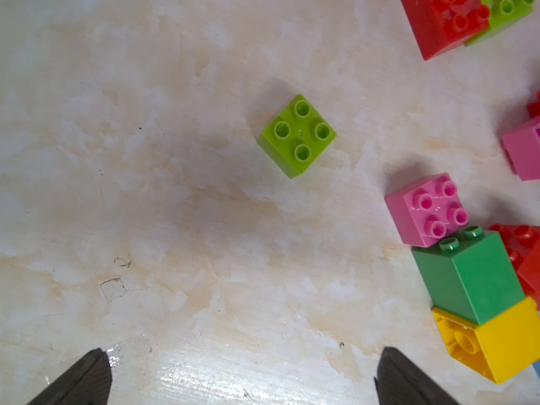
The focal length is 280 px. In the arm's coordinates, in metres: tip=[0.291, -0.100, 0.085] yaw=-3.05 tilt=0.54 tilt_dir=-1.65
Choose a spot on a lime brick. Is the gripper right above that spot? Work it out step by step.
Lime brick: at (298, 135)
Spot straight below the gripper: (226, 304)
Gap right in the image ≈ 0.037 m
Gap up in the image ≈ 0.091 m
Image right, in the arm's axes = (cos(yaw), sin(yaw)) = (cos(-3.05), sin(-3.05)) = (-0.996, -0.091)
Image up, in the arm's axes = (-sin(yaw), cos(yaw)) = (0.091, -0.996)
Move = gap right · image right + gap up · image up = 0.037 · (-0.996, -0.091) + 0.091 · (0.091, -0.996) = (-0.029, -0.094) m
Target = tip + move = (0.291, -0.100) + (-0.029, -0.094) = (0.262, -0.194) m
Length of the move = √((-0.029)² + (-0.094)²) = 0.098 m
Lined up (within 0.02 m)? 0.098 ≥ 0.02, so no
